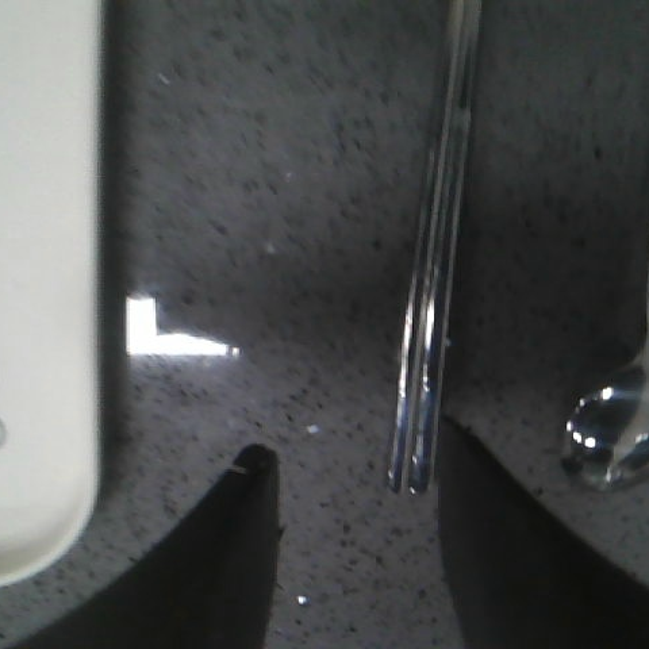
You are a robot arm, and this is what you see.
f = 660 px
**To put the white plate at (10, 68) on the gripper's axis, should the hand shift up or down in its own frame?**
up

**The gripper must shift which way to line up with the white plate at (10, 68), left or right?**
left

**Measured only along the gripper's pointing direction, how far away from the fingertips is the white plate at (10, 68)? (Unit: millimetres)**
84

